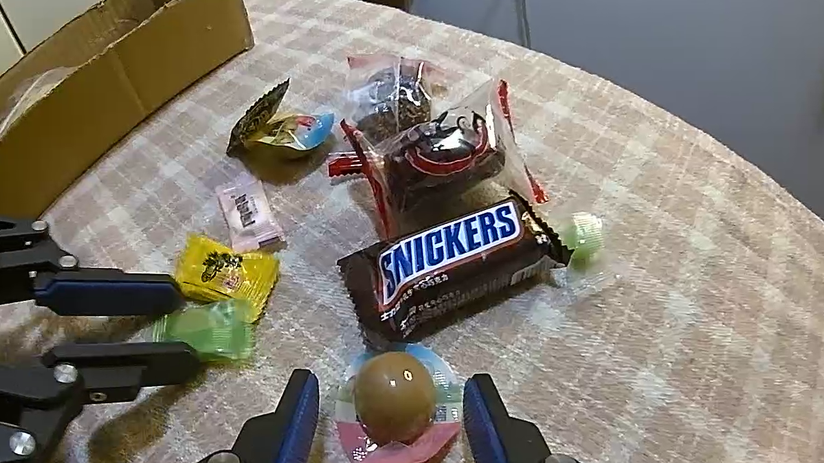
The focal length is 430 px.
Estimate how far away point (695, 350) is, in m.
0.131
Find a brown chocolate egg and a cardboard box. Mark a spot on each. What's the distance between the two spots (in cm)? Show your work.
Brown chocolate egg: at (392, 389), depth ≈ 12.3 cm
Cardboard box: at (133, 51), depth ≈ 19.5 cm
Offset across the image ≈ 22.9 cm
Depth offset = 19.5 − 12.3 = 7.2 cm
Distance = √(offset across the image² + depth offset²) = √(22.9² + 7.2²) = 24.0 cm
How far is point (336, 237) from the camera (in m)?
0.172
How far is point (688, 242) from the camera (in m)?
0.154
